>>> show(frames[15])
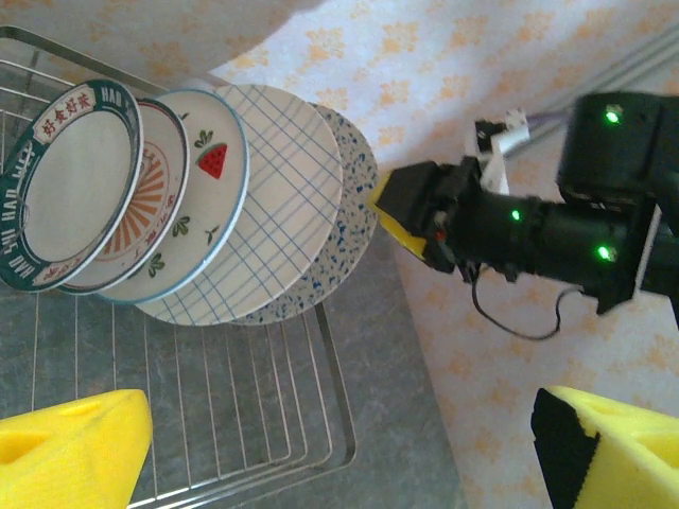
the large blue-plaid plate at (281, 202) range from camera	38.6 cm.
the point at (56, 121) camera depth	36.6 cm.
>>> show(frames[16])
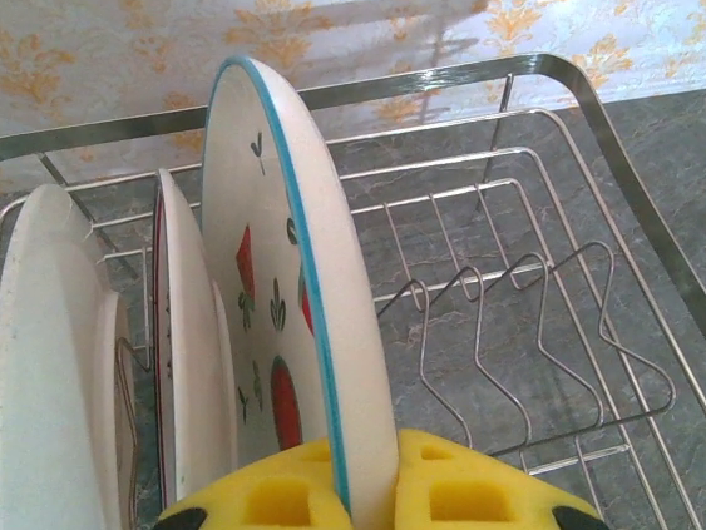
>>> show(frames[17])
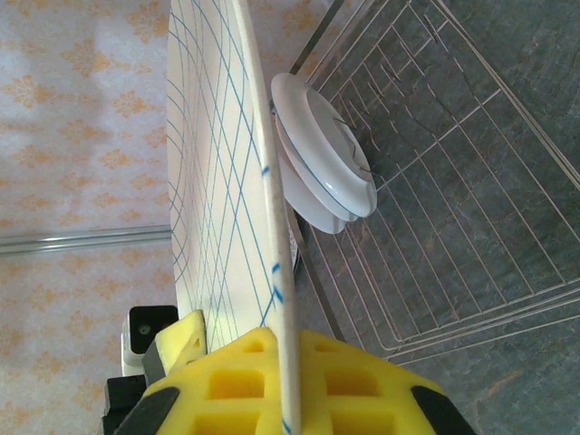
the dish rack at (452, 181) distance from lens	43.3 cm.
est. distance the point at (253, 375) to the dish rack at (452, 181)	42.1 cm.
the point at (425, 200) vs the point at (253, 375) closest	The point at (253, 375).
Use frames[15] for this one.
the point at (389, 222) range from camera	37.9 cm.
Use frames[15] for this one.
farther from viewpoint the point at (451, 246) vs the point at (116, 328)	The point at (116, 328).
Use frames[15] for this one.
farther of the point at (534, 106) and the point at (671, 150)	The point at (534, 106).
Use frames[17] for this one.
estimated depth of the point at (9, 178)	59.0 cm.
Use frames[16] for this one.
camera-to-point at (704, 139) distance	35.9 cm.
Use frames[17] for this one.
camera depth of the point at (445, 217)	44.3 cm.
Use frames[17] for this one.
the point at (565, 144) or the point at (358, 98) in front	The point at (565, 144).
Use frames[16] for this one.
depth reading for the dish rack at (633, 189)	21.6 cm.
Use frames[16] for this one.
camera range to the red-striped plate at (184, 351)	11.5 cm.
